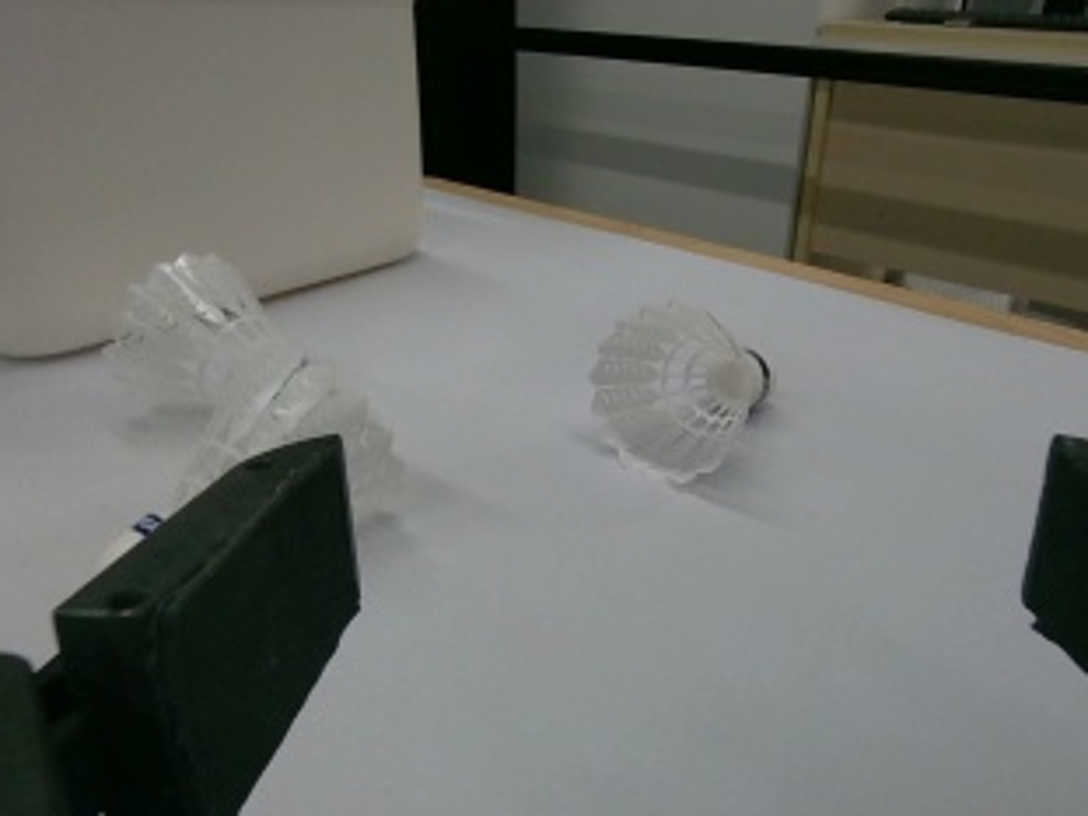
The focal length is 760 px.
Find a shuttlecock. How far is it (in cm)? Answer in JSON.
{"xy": [680, 383], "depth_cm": 27.4}
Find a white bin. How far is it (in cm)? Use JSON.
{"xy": [120, 131], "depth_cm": 31.9}
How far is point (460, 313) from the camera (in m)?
0.404
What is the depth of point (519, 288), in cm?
43.9
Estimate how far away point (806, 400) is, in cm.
32.8
